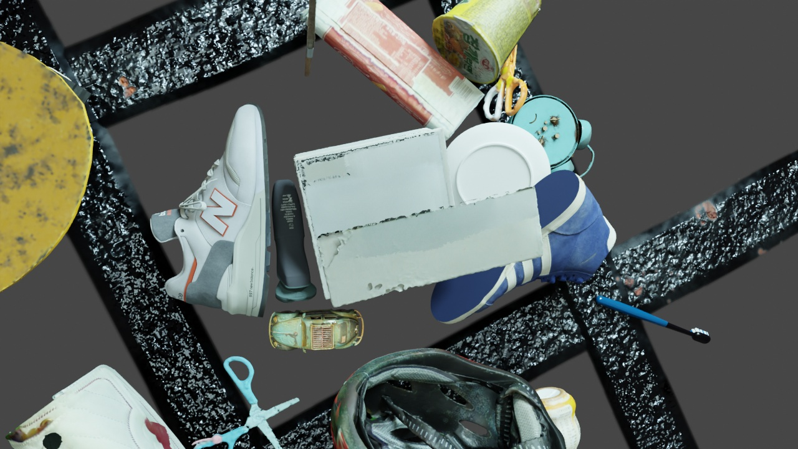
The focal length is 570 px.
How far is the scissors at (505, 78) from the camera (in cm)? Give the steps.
Edge pixels: (517, 50), (483, 110)
Real size across the line of sight: about 8.5 cm
Size in pixels = sqrt((517 - 483)^2 + (110 - 50)^2) = 69 px
Distance = focal length * real size / size in pixels = 570 * 8.5 / 69 = 70.2 cm
